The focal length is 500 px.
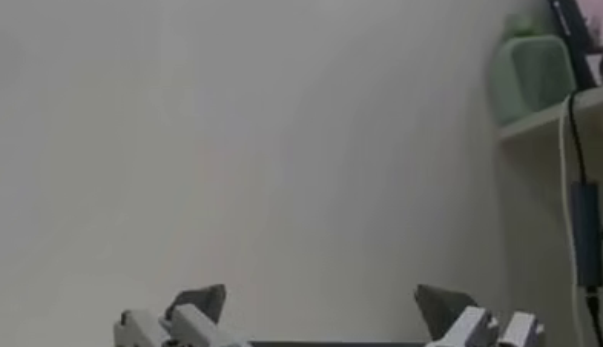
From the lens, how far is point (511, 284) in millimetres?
812

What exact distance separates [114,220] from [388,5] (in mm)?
541

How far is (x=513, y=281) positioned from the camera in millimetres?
814

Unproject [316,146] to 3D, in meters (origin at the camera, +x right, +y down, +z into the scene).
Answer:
(0.023, -0.040, 0.755)

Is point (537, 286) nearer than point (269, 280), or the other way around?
point (269, 280)

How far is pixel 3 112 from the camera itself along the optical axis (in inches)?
25.44

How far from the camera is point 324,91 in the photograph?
2.528 ft

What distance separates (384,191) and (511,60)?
0.304 m

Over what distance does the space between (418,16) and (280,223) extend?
418mm

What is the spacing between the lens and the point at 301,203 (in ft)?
2.412

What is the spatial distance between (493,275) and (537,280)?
0.085 metres

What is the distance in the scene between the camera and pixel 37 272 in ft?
2.056

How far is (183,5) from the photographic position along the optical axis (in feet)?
2.382

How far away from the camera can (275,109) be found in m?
0.744

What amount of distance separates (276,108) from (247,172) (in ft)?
0.350

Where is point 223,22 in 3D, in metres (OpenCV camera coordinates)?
(-0.116, -0.222, 0.740)

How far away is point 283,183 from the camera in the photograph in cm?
73.2

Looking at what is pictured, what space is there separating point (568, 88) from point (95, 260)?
0.768 m

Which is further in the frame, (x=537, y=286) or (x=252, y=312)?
(x=537, y=286)

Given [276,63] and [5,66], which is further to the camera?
[276,63]

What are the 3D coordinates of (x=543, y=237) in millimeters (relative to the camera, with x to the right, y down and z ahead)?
(407, 107, 842)
